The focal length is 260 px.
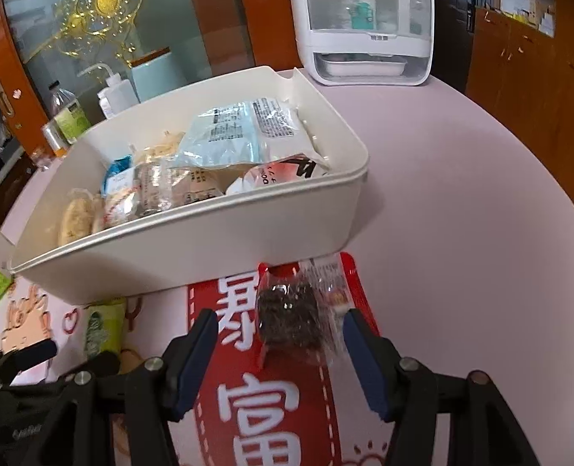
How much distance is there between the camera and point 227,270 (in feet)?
0.621

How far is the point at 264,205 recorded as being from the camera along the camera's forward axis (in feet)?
0.452

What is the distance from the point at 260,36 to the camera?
1.521 ft

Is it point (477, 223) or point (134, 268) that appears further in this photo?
point (477, 223)

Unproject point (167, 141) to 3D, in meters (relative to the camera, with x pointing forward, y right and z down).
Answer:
(0.303, -0.157, -0.123)

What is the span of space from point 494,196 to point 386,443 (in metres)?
0.272

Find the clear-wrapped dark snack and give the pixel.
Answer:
(292, 318)

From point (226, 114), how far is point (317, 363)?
0.263 metres

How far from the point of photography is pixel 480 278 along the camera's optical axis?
17.1 centimetres

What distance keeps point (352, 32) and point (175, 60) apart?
0.348 metres

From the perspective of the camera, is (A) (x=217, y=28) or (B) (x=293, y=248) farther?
(A) (x=217, y=28)

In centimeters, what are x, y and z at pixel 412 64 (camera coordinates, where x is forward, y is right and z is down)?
(37.4, 24.0, -32.5)

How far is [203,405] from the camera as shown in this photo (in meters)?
0.141

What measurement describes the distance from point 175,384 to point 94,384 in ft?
0.100

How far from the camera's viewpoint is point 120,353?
16.1cm

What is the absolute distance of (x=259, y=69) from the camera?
0.913 feet

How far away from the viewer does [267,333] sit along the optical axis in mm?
152

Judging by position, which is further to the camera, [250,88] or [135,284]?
[250,88]
